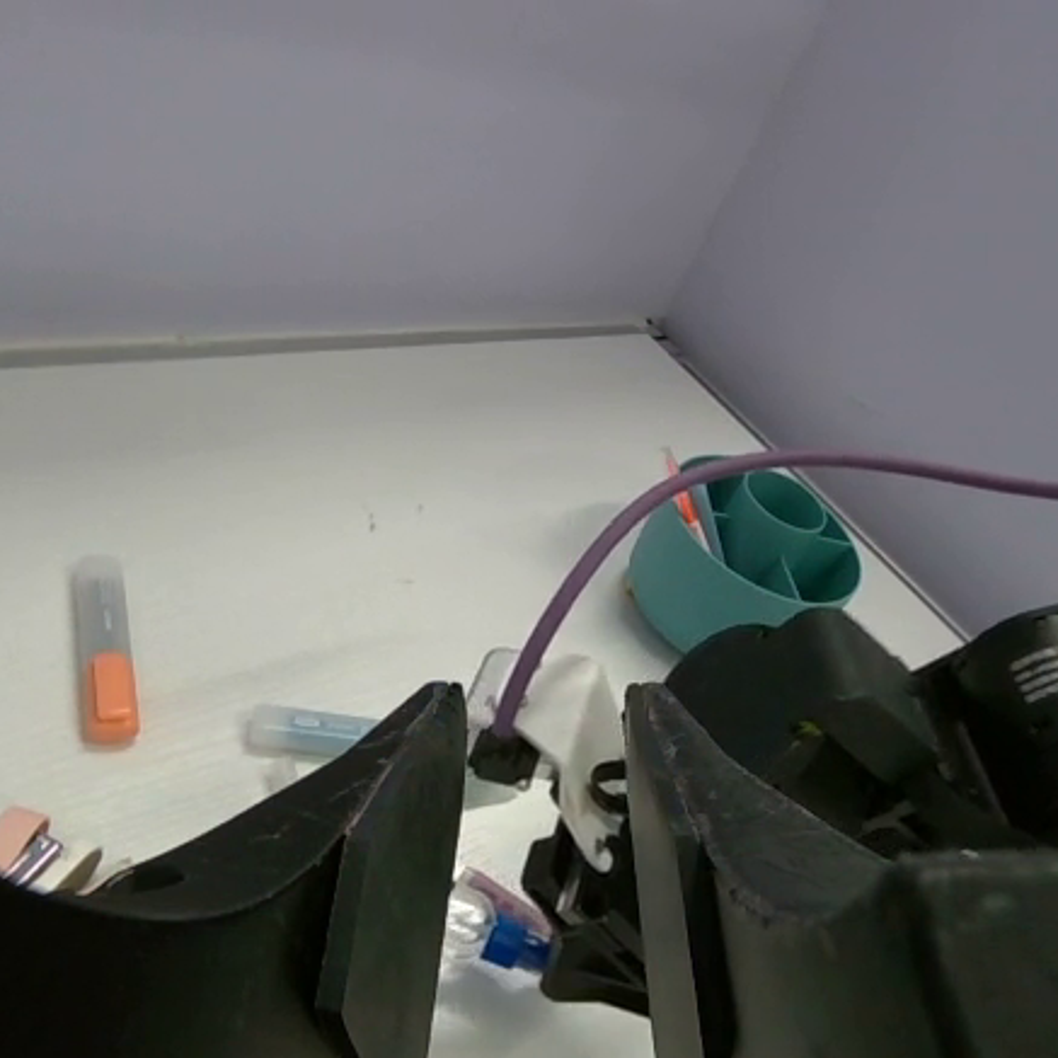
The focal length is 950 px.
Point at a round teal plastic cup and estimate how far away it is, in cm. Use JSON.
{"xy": [790, 562], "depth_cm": 64.4}
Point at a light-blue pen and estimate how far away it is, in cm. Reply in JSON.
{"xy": [277, 727], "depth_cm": 49.0}
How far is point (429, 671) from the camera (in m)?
0.567
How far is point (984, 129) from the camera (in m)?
0.788
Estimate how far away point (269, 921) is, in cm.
6.0
